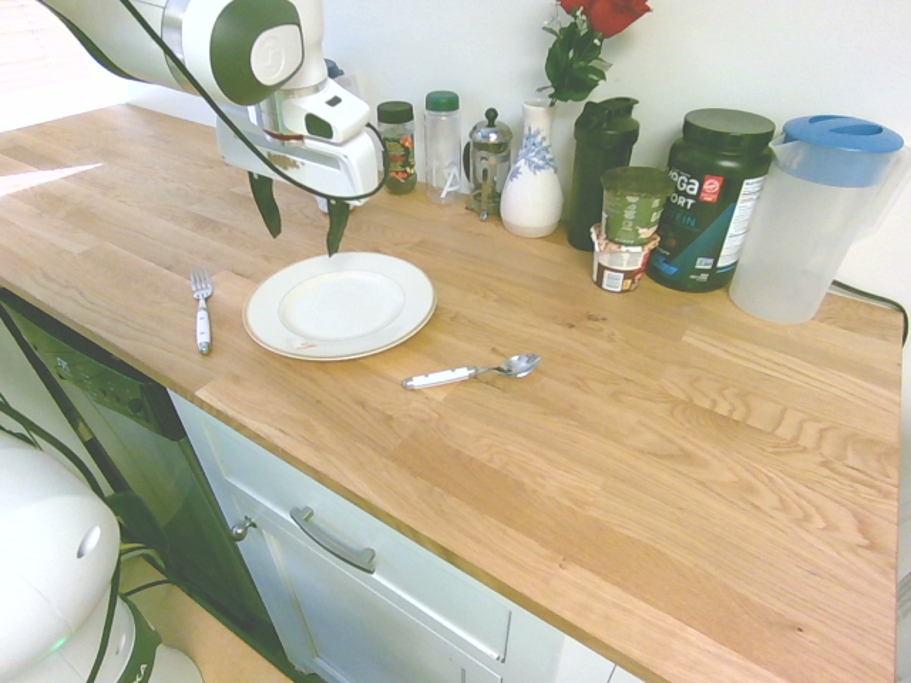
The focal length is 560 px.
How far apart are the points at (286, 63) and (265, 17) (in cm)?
4.4
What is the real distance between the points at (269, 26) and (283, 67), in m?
0.04
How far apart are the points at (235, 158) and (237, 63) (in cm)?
23.0
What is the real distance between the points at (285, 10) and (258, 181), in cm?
24.8
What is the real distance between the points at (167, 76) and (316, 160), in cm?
17.4
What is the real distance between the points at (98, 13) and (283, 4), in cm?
14.7
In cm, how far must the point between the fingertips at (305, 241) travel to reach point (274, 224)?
4.5
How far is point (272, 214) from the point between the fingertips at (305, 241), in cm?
5.2
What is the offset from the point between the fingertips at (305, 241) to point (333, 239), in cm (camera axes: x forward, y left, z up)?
-3.9, -4.6, -0.5
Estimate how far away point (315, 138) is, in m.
0.60
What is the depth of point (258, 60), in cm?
46.9
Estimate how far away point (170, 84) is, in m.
0.50
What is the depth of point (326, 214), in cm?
68.4
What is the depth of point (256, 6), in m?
0.46
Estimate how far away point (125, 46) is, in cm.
47.3
